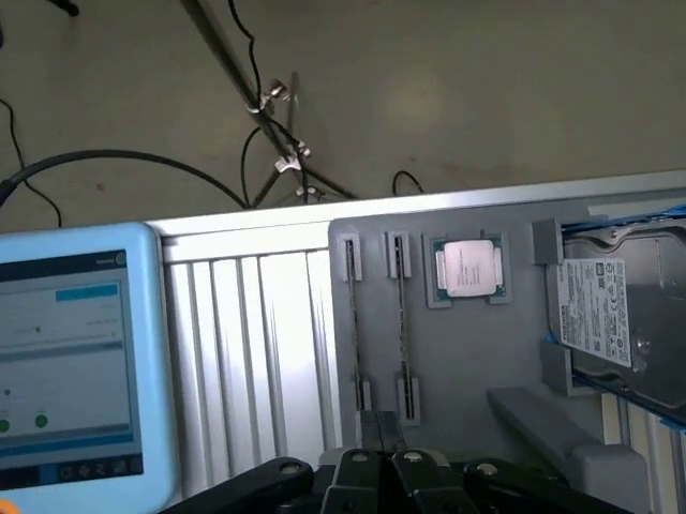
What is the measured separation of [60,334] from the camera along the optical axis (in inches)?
12.21

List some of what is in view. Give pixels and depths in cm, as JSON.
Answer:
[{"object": "ribbed aluminium table", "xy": [252, 342], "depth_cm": 34.3}, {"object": "square processor", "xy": [468, 269], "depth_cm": 31.9}, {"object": "hard drive", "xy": [617, 312], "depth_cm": 24.1}, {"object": "pale blue screen", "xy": [63, 363], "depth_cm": 30.9}, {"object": "grey plastic tray", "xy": [505, 352], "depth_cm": 33.1}, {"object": "ram", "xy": [401, 320], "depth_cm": 32.9}]

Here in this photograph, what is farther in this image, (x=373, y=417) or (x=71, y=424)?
(x=71, y=424)

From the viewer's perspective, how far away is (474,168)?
3.908ft

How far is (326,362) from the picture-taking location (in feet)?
1.129

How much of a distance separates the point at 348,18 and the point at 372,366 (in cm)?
118.5

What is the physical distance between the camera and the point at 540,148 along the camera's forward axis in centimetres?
119.3

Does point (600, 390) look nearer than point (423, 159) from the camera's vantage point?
Yes

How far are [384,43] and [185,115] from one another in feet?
1.995

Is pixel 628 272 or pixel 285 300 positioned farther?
pixel 285 300

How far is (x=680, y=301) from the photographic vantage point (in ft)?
0.647

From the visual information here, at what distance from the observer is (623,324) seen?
238 mm

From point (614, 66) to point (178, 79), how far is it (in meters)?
1.262

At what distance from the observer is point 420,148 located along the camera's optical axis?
3.923 ft

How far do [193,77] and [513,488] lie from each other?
53.03 inches

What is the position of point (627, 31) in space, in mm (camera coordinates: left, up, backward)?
(-827, 668, -1209)

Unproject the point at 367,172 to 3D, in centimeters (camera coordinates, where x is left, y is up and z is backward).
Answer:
(-7.0, 25.1, -119.2)

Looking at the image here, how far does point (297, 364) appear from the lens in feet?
1.126
